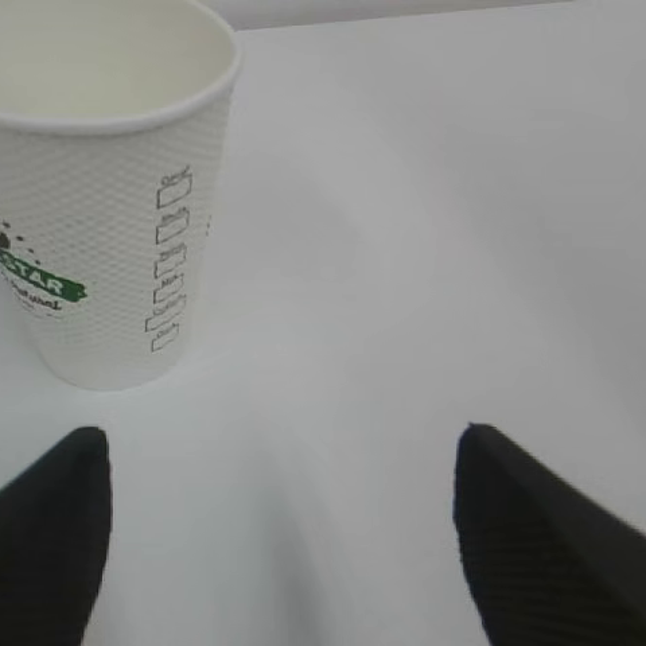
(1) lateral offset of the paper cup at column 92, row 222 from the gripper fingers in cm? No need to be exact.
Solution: 5 to the left
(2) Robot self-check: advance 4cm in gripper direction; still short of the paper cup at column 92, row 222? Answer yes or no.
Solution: yes
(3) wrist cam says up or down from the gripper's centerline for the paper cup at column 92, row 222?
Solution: up
